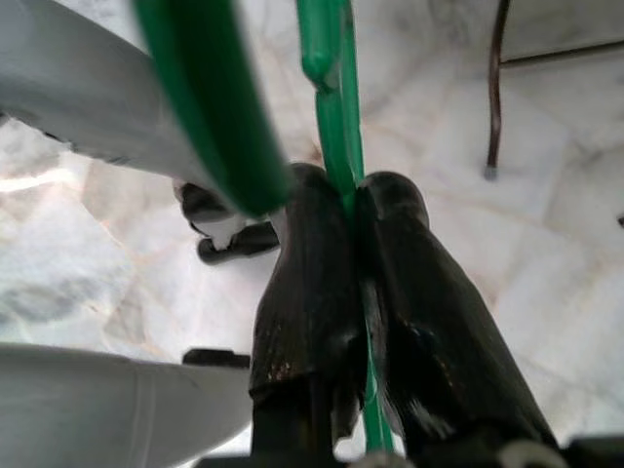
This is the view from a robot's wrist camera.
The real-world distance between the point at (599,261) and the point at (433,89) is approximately 482 mm.
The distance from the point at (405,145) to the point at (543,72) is 343 mm.
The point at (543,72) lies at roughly 854 mm from the camera.
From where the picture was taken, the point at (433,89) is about 869 mm away.
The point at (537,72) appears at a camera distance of 854 mm.
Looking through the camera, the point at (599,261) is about 752 mm away.
